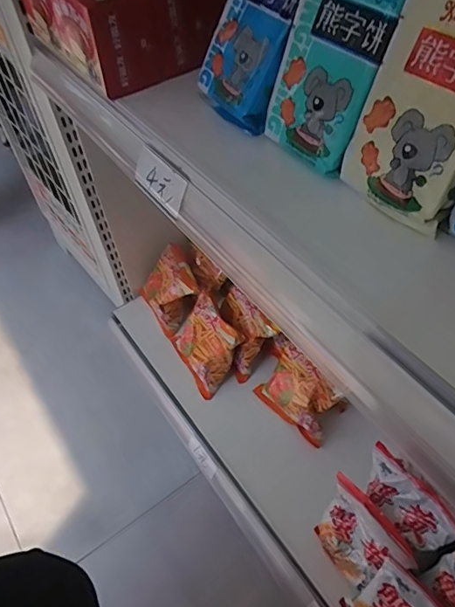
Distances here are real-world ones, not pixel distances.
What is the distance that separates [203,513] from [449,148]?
0.774m

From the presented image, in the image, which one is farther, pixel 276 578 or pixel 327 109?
pixel 276 578

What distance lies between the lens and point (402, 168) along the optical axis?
1.078ft

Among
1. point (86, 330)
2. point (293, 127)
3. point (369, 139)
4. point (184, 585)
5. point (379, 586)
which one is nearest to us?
point (369, 139)

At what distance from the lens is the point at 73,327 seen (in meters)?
1.083

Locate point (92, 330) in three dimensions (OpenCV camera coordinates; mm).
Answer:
(-293, 59, 1061)

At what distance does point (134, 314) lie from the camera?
0.969 m

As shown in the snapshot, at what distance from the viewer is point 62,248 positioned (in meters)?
1.204

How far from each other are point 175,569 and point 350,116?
0.823 metres

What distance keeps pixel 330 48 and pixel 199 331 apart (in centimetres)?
53.7

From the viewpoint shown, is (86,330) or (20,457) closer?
(20,457)

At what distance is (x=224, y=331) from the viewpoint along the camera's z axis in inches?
31.38

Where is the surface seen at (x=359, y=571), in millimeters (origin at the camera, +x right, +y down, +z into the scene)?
(166, 337, 617)

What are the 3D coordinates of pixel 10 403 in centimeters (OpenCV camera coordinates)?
(-44.4, 20.4, 100.4)

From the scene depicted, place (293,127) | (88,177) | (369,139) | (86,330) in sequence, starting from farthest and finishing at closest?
(86,330) → (88,177) → (293,127) → (369,139)

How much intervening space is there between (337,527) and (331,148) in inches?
19.27

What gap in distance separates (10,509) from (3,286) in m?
0.559

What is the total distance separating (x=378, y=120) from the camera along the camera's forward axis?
337 mm

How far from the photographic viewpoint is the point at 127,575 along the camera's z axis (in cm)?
85.1

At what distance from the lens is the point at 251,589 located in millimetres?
902

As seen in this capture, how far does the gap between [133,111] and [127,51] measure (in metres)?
0.058

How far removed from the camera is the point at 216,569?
0.897 meters

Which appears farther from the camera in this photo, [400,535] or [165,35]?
[400,535]
